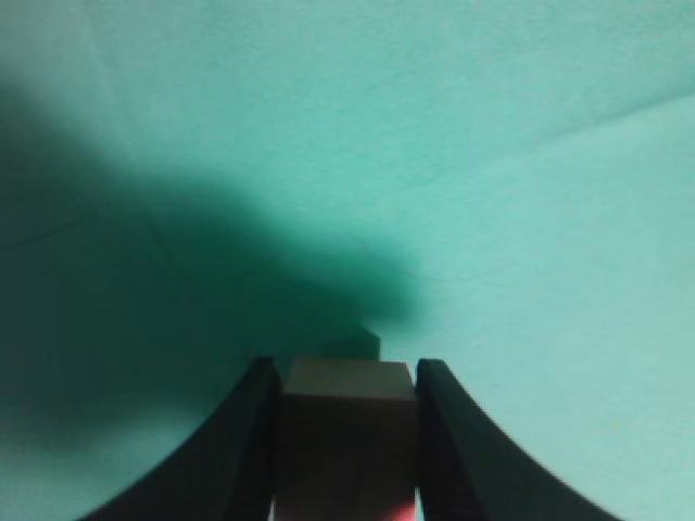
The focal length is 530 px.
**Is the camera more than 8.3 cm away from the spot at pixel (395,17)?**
yes

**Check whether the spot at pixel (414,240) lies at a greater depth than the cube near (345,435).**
yes

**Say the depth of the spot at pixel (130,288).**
14.5 cm

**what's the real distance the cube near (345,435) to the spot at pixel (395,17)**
10.9 cm

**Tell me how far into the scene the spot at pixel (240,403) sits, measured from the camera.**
9.5 cm

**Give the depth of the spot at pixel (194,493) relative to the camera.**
7.0 cm

